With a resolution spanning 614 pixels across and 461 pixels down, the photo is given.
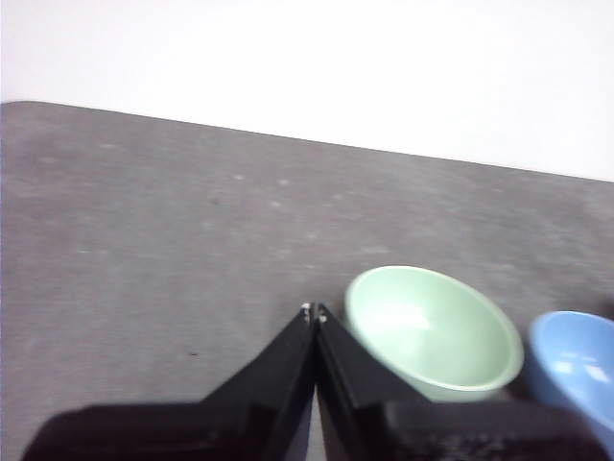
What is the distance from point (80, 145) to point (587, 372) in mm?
655

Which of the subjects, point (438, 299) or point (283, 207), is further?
point (283, 207)

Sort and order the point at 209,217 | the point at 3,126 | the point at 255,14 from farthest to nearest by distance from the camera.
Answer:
the point at 255,14 → the point at 3,126 → the point at 209,217

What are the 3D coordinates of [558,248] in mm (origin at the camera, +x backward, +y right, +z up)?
(-631, 353, -25)

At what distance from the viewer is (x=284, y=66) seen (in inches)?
28.91

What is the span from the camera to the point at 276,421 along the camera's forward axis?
74mm

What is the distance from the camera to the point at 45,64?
0.68m

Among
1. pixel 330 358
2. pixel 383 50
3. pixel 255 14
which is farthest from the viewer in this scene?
pixel 383 50

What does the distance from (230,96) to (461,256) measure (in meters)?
0.47

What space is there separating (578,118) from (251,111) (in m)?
0.64

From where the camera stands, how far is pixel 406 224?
59.9cm

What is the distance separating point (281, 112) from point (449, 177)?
0.33m

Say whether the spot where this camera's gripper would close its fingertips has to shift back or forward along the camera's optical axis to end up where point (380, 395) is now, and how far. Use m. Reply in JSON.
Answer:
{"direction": "back", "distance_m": 0.052}

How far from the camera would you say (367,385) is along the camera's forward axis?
0.276 feet

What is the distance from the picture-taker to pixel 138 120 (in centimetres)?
72.1

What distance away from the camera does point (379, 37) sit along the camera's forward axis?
73.0 centimetres

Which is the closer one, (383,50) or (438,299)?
(438,299)

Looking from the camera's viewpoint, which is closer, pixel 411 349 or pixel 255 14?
pixel 411 349

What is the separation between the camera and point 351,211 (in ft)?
1.96

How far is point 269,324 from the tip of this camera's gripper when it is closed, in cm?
25.7

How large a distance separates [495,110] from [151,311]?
0.74 m

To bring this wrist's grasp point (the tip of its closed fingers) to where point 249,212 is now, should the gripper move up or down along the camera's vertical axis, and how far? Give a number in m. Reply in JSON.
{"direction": "up", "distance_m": 0.050}

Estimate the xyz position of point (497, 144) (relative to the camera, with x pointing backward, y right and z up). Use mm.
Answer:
(-881, 369, 174)

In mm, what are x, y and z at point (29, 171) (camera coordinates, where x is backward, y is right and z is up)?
(-517, -336, 71)

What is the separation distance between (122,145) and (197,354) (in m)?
0.41

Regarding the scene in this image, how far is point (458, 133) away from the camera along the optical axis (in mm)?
856

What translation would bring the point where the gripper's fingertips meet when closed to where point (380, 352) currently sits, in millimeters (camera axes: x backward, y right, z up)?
(-179, 47, -60)
